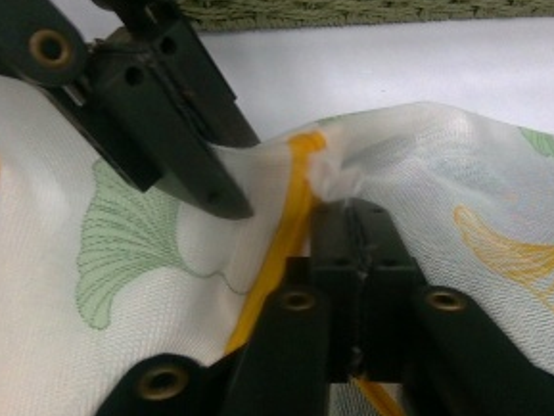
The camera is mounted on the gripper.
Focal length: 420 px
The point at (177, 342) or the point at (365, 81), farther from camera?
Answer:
The point at (365, 81)
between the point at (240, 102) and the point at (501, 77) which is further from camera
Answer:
The point at (501, 77)
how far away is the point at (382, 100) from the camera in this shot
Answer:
Roughly 0.228 m
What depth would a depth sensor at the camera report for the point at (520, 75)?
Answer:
Roughly 0.256 m
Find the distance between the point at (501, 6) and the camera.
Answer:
Roughly 0.260 m
